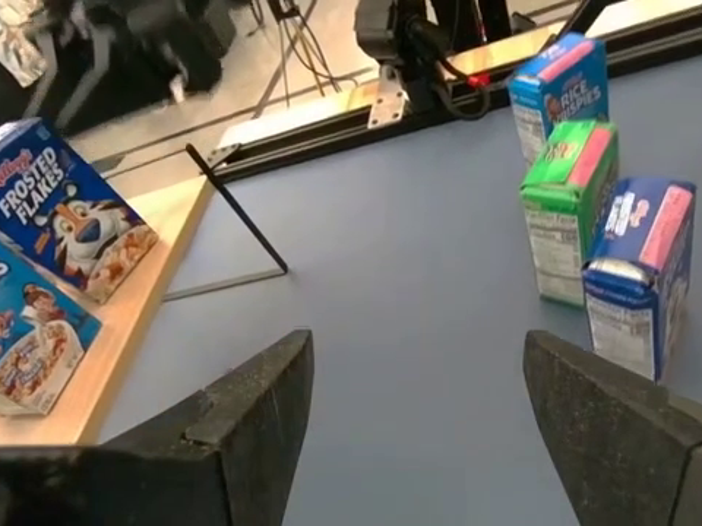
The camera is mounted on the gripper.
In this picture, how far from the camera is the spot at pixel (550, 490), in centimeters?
28.8cm

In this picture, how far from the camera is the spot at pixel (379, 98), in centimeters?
67.0cm

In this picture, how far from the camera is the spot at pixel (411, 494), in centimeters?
32.3cm

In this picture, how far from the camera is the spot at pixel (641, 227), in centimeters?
23.5cm

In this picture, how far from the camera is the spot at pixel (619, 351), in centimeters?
28.2cm

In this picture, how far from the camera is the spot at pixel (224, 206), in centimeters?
69.9cm

